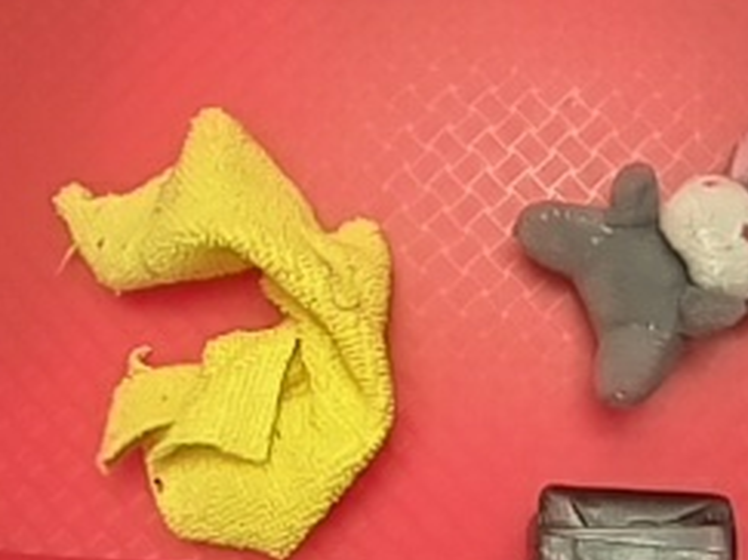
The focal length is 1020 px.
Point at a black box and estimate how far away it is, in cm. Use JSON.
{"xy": [629, 543], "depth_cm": 24.4}
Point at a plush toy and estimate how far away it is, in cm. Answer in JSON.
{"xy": [675, 253], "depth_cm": 25.8}
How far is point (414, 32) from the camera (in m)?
0.297
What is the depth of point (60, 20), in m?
0.301
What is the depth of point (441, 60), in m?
0.296
